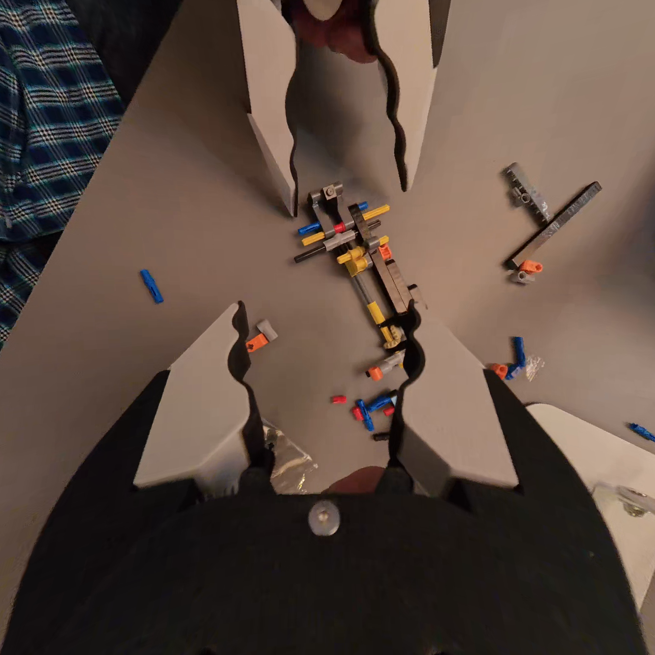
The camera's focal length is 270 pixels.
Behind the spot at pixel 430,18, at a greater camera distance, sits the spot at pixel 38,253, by 7.9 cm.
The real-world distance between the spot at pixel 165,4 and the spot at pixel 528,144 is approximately 30.1 cm.
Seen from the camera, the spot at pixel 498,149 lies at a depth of 22.2 cm.
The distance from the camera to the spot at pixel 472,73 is 22.0 cm.
